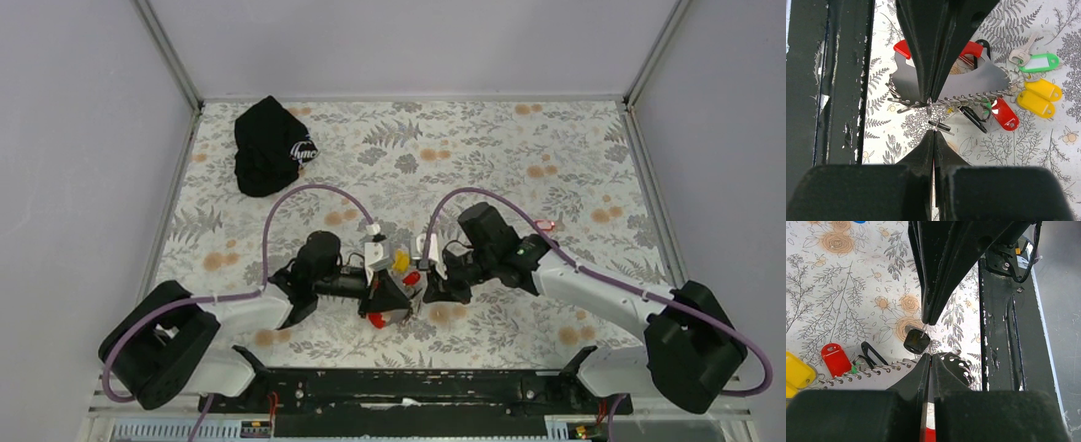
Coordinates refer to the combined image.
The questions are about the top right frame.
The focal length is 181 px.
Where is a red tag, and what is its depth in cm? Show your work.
Position in the image: (1005, 115)
Edge pixels: (994, 103), (1015, 129)
Apparent size = sqrt((1015 - 994)**2 + (129 - 103)**2) = 33 px
Physical size ~ 4.2 cm
Depth = focal length * physical size / apparent size = 181 * 4.2 / 33 = 23.0 cm
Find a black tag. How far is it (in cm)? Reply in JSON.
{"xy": [971, 118], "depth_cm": 22.8}
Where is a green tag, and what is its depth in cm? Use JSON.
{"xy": [1037, 61], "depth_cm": 22.8}
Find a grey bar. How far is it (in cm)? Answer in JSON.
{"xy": [965, 83], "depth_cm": 18.9}
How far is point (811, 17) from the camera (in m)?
0.260
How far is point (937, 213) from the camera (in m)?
0.073
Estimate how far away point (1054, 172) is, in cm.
22.0
